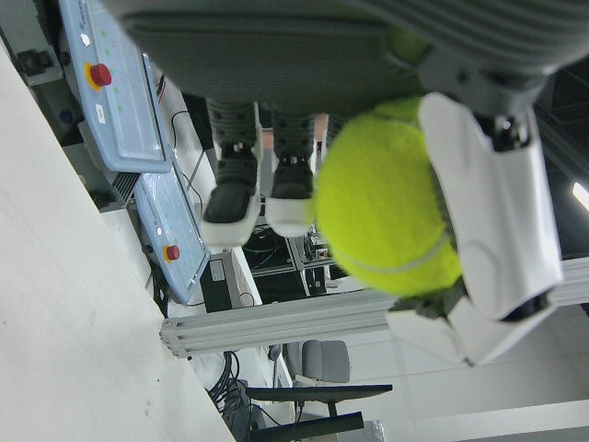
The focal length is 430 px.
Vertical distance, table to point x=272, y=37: 32 centimeters
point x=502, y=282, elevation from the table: 35 centimeters
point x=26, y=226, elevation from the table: 0 centimeters
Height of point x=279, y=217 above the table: 30 centimeters
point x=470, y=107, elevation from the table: 35 centimeters
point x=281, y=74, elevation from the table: 32 centimeters
